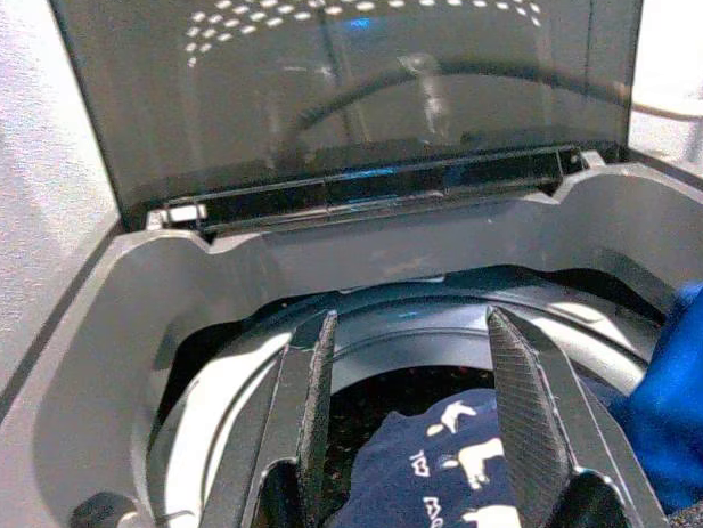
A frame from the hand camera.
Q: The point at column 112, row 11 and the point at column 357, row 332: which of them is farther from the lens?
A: The point at column 357, row 332.
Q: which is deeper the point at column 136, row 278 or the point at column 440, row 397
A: The point at column 440, row 397.
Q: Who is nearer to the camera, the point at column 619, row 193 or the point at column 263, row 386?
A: The point at column 263, row 386.
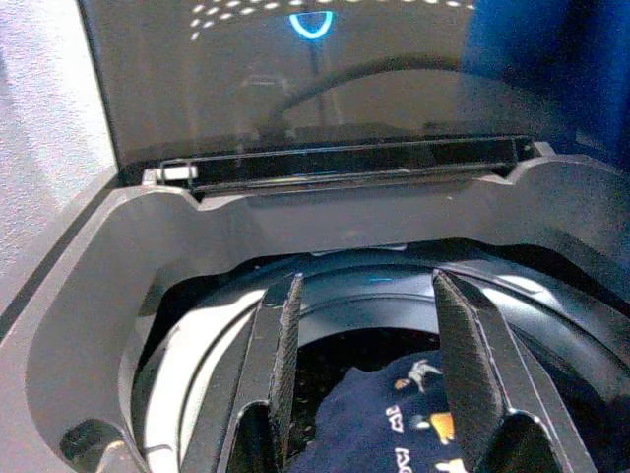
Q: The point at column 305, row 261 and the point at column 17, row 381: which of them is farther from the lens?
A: The point at column 305, row 261.
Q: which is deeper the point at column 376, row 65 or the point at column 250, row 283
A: The point at column 250, row 283.
